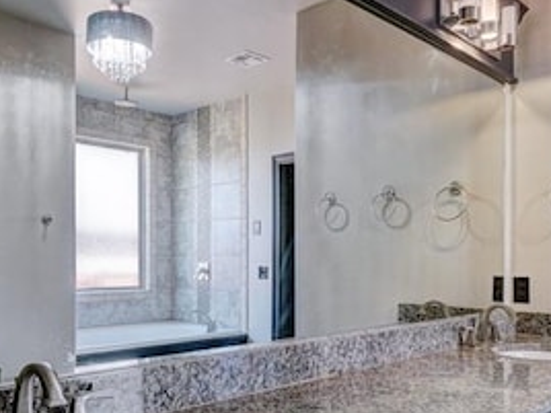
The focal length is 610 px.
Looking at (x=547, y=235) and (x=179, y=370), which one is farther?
(x=547, y=235)

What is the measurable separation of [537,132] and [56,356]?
224 cm

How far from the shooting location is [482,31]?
240cm

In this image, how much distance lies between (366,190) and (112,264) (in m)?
1.07

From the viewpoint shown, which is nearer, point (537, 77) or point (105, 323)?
point (105, 323)

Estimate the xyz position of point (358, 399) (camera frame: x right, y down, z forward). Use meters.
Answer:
(0.20, 0.47, 1.43)

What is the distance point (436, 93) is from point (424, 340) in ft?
3.12

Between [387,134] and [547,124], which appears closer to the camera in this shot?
[387,134]

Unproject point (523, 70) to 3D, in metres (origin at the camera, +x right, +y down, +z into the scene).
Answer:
(1.05, -0.56, 2.72)

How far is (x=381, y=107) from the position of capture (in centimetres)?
215

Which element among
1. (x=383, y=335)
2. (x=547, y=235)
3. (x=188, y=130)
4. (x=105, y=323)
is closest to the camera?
(x=105, y=323)

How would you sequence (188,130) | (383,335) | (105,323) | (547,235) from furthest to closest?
(547,235), (383,335), (188,130), (105,323)

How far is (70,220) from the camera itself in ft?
3.86

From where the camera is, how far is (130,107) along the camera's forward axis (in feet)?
4.32

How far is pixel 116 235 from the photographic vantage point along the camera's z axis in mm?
1250

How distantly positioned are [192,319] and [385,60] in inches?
47.5

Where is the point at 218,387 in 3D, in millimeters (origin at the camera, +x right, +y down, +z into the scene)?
(-133, 425, 1372)

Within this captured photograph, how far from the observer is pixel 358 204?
2026 millimetres

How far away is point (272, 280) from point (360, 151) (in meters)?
0.63

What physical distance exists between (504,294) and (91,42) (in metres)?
2.08

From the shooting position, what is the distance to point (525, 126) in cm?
270

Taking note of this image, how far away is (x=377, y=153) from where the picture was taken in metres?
2.12

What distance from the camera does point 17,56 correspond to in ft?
3.74
